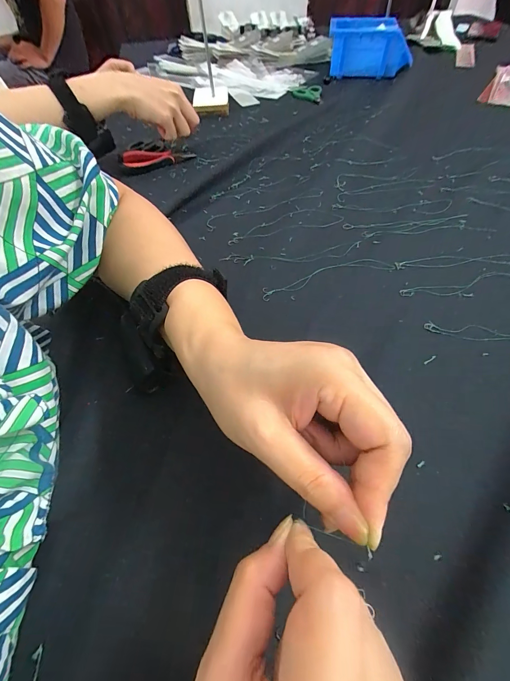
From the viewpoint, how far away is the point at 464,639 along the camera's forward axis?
0.521 feet

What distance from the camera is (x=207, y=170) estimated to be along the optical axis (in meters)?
0.453

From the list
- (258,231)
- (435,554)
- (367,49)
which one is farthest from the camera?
(367,49)

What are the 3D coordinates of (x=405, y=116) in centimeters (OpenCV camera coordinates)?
(26.0, -38.6, 50.7)

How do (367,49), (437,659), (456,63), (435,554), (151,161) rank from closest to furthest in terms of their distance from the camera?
(437,659), (435,554), (151,161), (367,49), (456,63)

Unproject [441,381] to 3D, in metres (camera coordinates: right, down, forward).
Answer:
(0.158, 0.035, 0.249)

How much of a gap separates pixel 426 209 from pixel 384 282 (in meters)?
0.151

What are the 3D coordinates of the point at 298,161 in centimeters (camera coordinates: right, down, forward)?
(6.9, -28.2, 46.5)

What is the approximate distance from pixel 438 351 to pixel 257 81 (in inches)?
28.42

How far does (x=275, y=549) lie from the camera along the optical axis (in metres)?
0.124

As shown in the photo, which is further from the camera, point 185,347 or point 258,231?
point 258,231

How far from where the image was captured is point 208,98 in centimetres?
61.3

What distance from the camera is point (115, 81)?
1.255ft

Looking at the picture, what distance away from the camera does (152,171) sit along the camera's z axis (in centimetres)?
45.7

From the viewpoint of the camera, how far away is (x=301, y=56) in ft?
2.380

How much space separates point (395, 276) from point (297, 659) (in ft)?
1.037

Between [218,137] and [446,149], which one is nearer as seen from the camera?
[446,149]

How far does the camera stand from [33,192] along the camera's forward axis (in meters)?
0.191

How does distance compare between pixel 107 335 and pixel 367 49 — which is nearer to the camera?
pixel 107 335

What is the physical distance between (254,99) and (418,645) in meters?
0.820

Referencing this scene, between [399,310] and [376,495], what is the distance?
0.214m

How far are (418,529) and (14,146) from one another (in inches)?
13.98

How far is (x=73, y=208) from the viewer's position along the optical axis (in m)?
0.220
